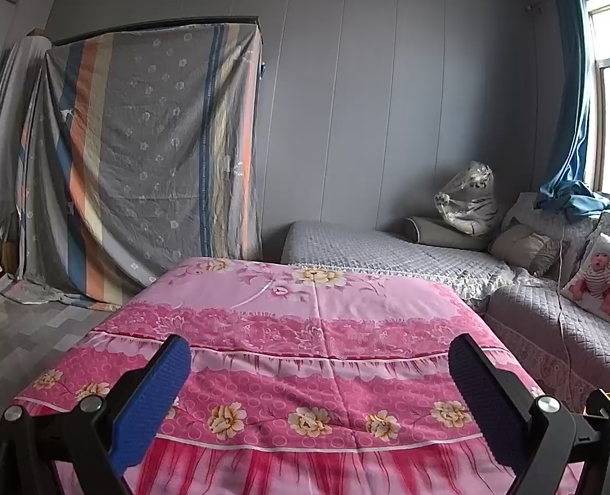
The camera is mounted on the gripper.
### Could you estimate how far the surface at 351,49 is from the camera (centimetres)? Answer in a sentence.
From the viewpoint of this photo, the surface at 351,49 is 189.4 centimetres away.

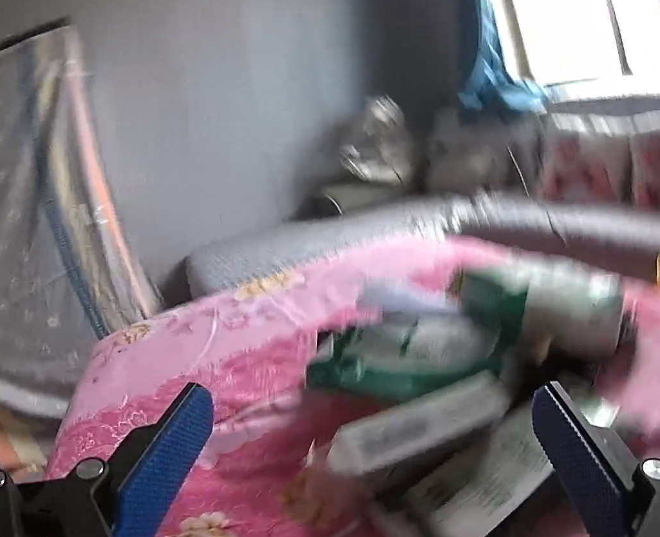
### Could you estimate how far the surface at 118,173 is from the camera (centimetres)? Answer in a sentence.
From the viewpoint of this photo, the surface at 118,173 is 174.6 centimetres away.

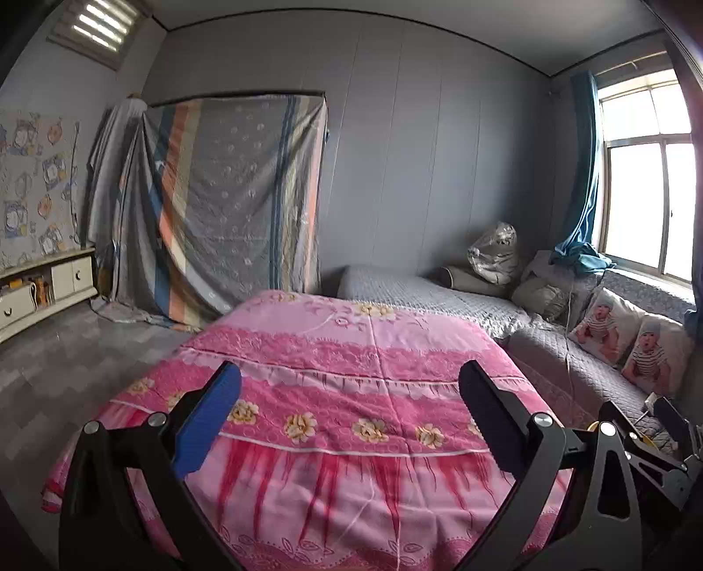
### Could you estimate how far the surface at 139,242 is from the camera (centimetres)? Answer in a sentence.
From the viewpoint of this photo, the surface at 139,242 is 151.3 centimetres away.

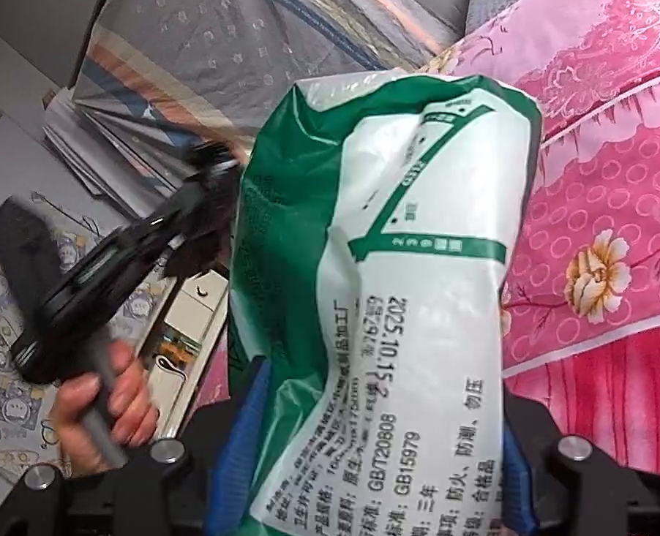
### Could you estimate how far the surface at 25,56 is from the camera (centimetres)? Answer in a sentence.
From the viewpoint of this photo, the surface at 25,56 is 254.6 centimetres away.

